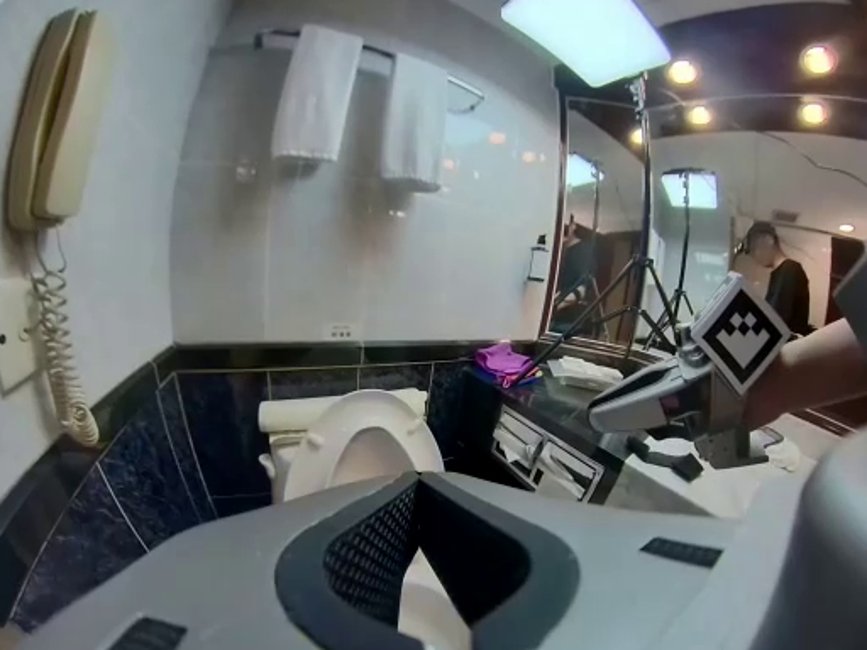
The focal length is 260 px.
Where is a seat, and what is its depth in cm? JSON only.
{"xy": [385, 407], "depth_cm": 52.3}
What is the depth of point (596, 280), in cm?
102.3
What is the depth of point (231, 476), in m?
0.589
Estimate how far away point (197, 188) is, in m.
0.401
